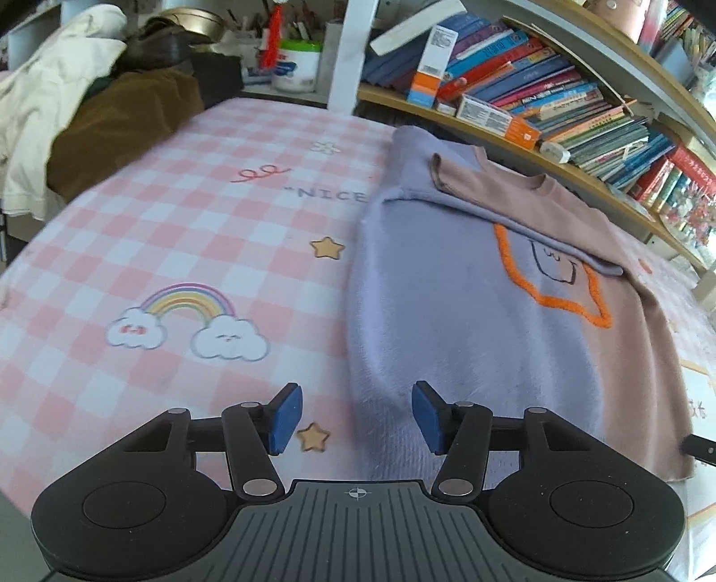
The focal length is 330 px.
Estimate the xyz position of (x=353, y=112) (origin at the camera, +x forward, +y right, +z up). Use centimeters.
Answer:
(48.4, -1.0, 32.3)

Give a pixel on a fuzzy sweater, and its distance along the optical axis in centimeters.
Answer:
(470, 322), 21.6 centimeters

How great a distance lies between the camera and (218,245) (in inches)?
8.91

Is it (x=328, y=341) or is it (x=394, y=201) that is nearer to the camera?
(x=328, y=341)

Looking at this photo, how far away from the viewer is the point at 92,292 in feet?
0.573

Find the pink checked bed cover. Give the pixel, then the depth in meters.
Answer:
(178, 223), 0.233 meters

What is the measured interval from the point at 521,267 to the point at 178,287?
0.275 metres

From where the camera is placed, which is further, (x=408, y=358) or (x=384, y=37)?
(x=384, y=37)

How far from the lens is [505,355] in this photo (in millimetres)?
203

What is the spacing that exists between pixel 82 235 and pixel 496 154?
604 mm

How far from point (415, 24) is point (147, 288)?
47.2cm

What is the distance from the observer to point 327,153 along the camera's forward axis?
0.353 metres

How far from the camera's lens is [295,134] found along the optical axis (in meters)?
0.378

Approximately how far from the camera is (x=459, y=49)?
41.3cm

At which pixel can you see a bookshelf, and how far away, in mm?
[560, 102], 433 mm

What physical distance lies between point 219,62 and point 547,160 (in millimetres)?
578

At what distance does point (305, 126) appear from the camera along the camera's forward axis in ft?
1.318

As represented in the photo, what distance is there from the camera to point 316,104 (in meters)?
0.530

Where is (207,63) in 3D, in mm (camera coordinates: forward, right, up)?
(389, -244, 394)

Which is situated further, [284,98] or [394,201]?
[284,98]
